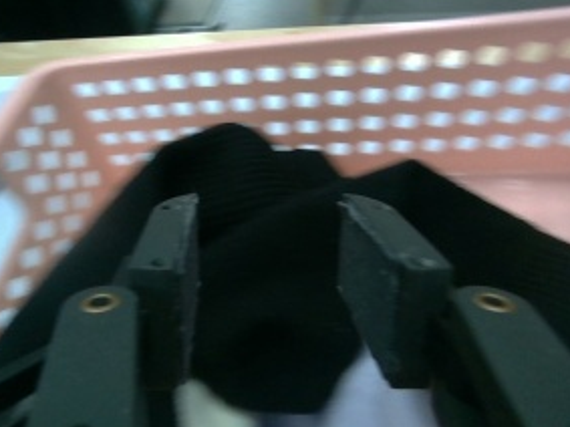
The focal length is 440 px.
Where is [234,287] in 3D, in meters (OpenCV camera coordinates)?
(-0.019, 0.027, 0.163)

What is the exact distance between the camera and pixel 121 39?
0.400m

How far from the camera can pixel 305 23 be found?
156.8 centimetres

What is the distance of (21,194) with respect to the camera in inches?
7.07

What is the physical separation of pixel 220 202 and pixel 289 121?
2.33 inches

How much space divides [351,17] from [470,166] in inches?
58.50

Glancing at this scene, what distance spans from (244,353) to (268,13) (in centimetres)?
168.9

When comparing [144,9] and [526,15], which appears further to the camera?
[144,9]

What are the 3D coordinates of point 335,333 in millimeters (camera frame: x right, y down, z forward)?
(17, 43, 162)

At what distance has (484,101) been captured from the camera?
0.202m

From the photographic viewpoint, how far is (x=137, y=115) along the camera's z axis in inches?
8.41

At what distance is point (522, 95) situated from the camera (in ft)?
0.654

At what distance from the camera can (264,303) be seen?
16.2cm

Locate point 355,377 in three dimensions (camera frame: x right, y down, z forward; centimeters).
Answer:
(2.5, 6.1, 16.7)

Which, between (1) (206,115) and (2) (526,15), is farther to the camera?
(1) (206,115)

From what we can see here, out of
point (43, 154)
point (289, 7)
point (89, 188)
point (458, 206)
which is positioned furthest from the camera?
point (289, 7)

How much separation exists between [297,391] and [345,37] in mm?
139

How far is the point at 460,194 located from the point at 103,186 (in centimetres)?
18.2

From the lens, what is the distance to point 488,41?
181mm

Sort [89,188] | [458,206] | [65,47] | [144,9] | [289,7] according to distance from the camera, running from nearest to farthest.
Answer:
[458,206]
[89,188]
[65,47]
[144,9]
[289,7]

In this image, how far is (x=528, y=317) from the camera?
0.069 m

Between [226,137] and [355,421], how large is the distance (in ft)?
0.404

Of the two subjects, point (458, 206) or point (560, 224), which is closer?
point (458, 206)
